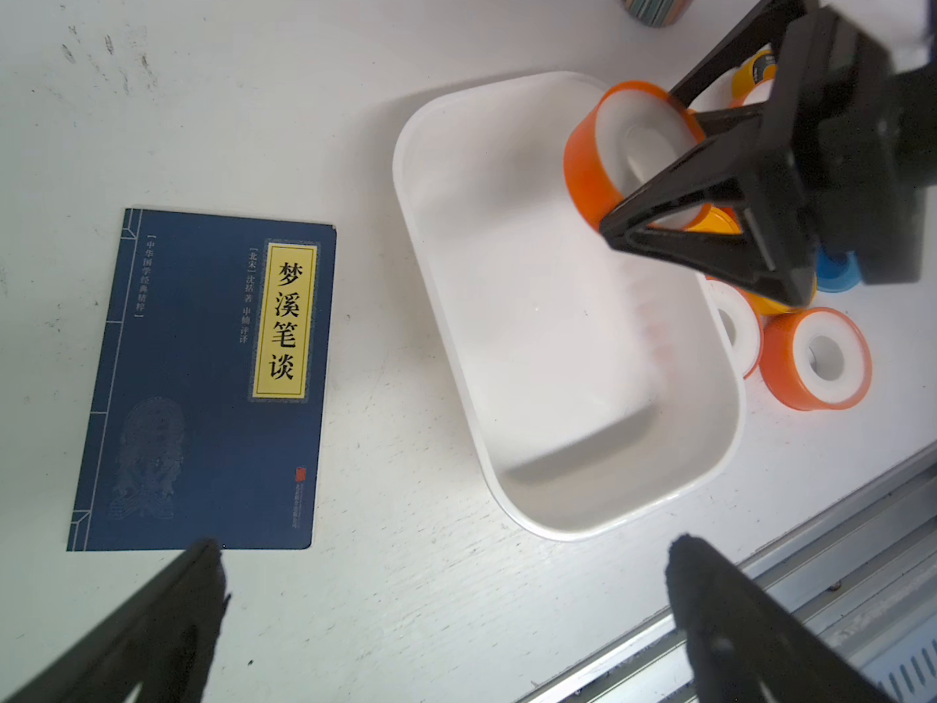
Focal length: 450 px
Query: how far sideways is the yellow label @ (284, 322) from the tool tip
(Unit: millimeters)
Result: left: 109 millimeters
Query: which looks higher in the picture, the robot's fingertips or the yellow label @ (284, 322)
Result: the yellow label @ (284, 322)
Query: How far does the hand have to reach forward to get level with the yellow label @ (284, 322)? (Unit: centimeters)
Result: ~18.1 centimeters
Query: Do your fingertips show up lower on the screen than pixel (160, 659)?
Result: no
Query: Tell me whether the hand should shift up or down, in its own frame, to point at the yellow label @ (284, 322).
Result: down
